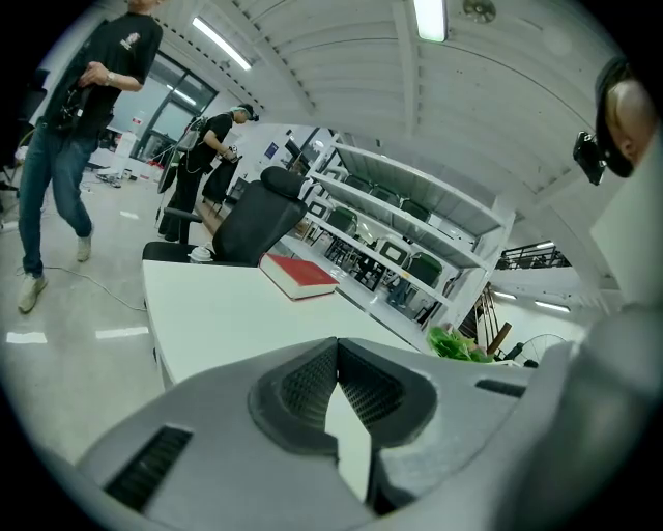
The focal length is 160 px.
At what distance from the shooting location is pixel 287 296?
1.275 ft

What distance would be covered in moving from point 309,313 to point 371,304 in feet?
3.77

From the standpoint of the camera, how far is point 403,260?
129.0 centimetres

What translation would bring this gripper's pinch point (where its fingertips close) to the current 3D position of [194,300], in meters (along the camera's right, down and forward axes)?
(-0.226, 0.006, 0.081)

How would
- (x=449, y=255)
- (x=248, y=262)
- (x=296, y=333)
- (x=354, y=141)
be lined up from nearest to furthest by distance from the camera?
(x=296, y=333) < (x=248, y=262) < (x=449, y=255) < (x=354, y=141)

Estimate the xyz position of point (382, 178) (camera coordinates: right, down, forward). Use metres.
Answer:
(0.557, -0.959, 1.639)

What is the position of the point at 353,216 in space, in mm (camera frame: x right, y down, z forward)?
(192, -456, 1518)

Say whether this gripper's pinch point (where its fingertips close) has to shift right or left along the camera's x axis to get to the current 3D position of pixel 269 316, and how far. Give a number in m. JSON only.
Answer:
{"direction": "left", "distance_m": 0.132}

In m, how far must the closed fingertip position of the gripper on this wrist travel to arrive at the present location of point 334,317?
0.33

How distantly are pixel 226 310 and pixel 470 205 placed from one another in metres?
1.67

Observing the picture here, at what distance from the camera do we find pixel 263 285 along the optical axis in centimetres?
36.2

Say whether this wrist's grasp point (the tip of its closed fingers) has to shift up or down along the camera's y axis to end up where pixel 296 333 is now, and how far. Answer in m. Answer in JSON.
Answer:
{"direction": "down", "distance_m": 0.084}

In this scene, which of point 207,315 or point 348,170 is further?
point 348,170

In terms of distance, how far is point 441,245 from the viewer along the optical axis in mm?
1213

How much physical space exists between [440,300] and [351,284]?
884mm

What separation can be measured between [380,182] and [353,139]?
521.2 centimetres

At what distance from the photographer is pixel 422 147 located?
171.0cm

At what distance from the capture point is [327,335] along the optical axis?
331 millimetres

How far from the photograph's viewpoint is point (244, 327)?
0.22 m

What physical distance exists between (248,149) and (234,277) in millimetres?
4489

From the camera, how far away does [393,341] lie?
1.588 ft

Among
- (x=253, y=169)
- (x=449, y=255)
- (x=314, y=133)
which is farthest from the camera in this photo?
(x=314, y=133)

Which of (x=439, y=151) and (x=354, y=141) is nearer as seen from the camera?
(x=439, y=151)

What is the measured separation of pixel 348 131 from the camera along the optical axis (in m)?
2.21

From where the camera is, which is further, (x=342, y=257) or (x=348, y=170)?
(x=342, y=257)

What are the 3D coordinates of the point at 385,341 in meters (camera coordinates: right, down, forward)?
(0.164, 0.256, 0.455)

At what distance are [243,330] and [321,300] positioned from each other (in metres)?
0.29
